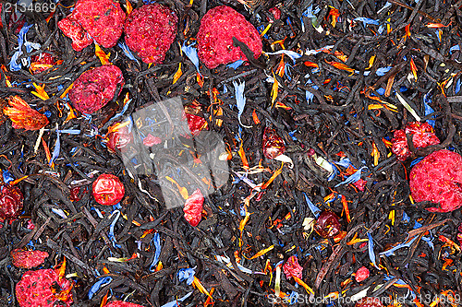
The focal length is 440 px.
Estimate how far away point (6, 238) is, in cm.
13.2
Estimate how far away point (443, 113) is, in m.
0.130
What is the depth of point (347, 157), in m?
0.129
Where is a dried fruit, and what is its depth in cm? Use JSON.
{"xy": [224, 36], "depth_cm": 12.2}
